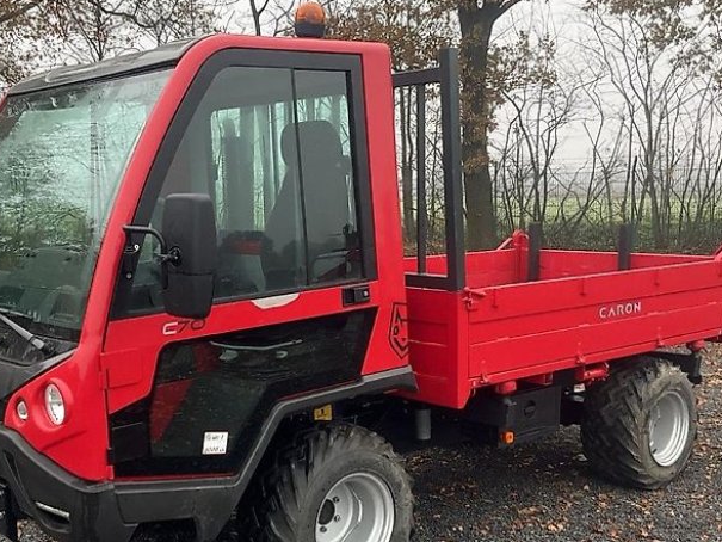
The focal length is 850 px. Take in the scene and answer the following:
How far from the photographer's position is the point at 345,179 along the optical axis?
3483 mm

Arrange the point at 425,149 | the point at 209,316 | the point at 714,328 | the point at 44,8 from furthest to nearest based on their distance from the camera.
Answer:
the point at 44,8, the point at 714,328, the point at 425,149, the point at 209,316

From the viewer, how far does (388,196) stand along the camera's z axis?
361 cm

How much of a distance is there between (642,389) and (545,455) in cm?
95

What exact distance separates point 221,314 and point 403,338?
97 centimetres

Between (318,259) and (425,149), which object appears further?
(425,149)

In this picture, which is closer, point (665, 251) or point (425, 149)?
point (425, 149)

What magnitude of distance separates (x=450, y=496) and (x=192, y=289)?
2.66 meters

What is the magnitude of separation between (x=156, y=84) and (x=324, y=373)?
50.9 inches

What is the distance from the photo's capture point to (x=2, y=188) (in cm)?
343

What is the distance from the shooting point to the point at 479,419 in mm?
4326

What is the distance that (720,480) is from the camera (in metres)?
5.14

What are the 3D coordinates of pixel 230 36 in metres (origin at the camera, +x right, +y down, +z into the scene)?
(-0.49, -0.88, 3.18)

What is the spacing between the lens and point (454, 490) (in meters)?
4.92

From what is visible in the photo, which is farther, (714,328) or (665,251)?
(665,251)

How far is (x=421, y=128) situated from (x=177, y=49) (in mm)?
1411

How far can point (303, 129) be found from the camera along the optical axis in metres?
3.37

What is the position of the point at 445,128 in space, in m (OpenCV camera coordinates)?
(0.38, -0.63, 3.78)

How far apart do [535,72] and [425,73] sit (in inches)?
378

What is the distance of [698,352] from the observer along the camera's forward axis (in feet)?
17.6

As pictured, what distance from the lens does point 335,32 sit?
11.9 meters

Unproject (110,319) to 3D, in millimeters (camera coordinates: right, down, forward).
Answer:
(-836, 161, 2796)

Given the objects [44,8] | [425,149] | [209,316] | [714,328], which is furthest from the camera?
[44,8]
